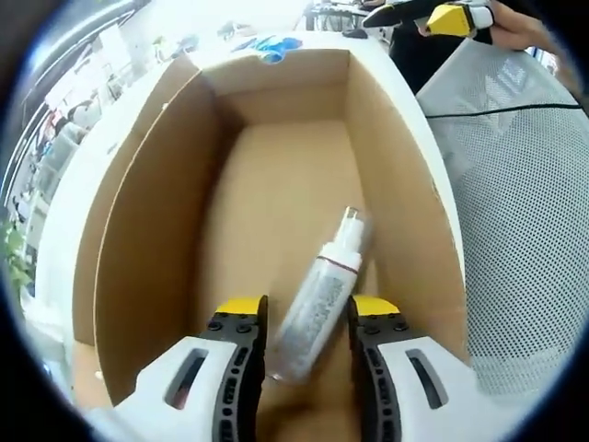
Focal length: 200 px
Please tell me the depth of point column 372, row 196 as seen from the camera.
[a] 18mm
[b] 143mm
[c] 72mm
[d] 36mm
b
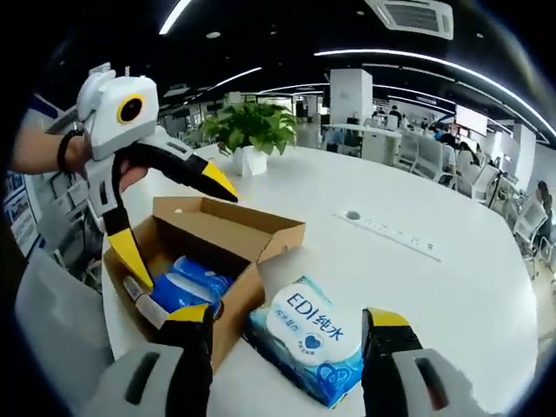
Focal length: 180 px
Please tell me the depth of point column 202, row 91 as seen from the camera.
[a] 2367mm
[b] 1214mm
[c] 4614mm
c
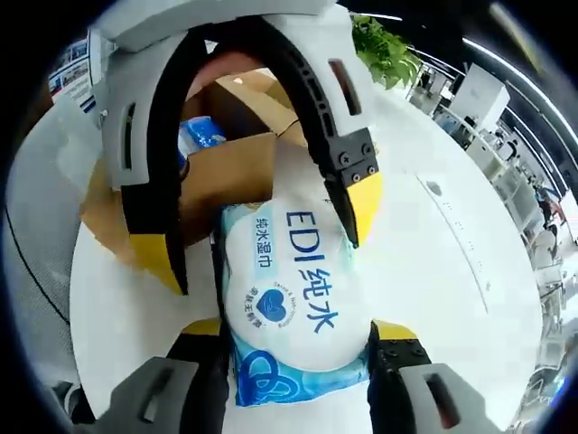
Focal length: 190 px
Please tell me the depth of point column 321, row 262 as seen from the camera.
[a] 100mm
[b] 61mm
a
